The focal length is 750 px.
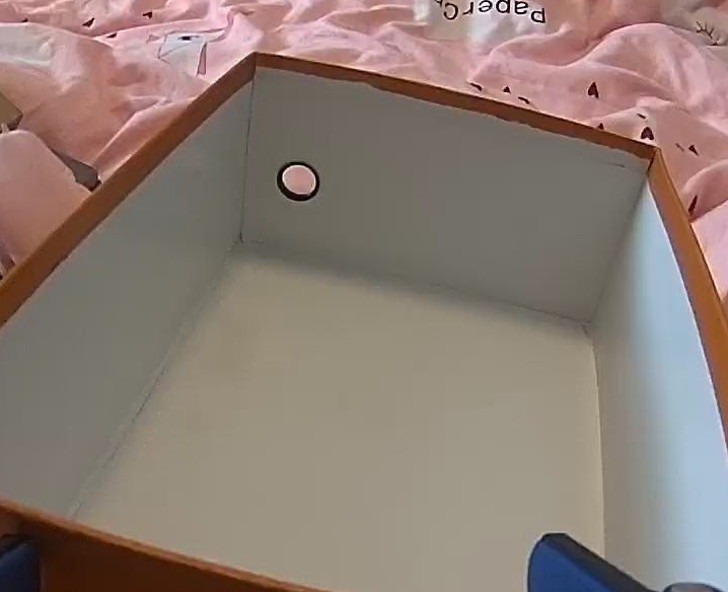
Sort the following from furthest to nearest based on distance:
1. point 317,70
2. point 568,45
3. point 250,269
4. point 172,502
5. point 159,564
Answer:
point 568,45
point 250,269
point 317,70
point 172,502
point 159,564

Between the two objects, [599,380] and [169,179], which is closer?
[169,179]

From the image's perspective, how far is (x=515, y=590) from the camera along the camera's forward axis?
0.902 feet

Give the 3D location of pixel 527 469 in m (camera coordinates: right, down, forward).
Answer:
(0.074, 0.076, 0.328)

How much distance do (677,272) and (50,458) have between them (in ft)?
0.778

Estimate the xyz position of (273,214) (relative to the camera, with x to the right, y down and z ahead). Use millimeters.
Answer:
(-50, -46, 419)

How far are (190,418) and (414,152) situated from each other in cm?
17.5

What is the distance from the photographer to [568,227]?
392mm

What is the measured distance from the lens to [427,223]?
408mm

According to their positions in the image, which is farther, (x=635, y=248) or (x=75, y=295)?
(x=635, y=248)

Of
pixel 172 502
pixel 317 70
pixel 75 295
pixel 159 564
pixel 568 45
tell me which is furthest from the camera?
pixel 568 45

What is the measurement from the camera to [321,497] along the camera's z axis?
0.302m

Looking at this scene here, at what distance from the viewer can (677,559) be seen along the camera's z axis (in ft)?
0.710

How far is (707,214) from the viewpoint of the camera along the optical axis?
18.22 inches

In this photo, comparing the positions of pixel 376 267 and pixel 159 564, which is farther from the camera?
pixel 376 267

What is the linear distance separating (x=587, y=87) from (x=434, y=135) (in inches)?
11.43

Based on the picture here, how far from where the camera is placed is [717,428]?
0.215 meters

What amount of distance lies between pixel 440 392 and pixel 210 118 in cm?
16.6

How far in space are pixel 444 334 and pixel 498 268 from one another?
51 mm

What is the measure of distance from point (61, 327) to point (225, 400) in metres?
0.132

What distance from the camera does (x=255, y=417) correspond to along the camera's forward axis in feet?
1.080

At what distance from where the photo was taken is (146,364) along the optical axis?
0.310 meters

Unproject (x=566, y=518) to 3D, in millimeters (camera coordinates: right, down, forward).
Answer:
(87, 92, 306)
